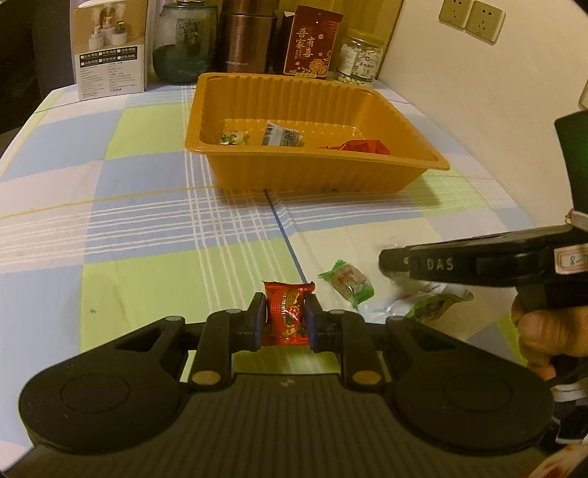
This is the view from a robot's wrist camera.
> Tell me the distance from the camera to the orange tray at column 309, row 173. Reply in plain English.
Measured from the camera, the orange tray at column 309, row 173 is 25.4 cm away.
> Estimate depth: the white box at column 110, row 48. Reply in plain English.
The white box at column 110, row 48 appears at a camera distance of 30.6 cm.
> Find the distance between the point at column 451, row 44 and the camera. Reply in plain English.
Relative to the camera, the point at column 451, row 44 sits at a depth of 43.1 cm.
> Find the distance between the white box at column 110, row 48 and the point at column 124, row 211. Reply in plain English.
The white box at column 110, row 48 and the point at column 124, row 211 sit about 33.1 cm from each other.
> camera to the brown flask at column 246, row 37 distance pls
Reply in plain English.
In camera coordinates, the brown flask at column 246, row 37 has a depth of 41.6 cm.
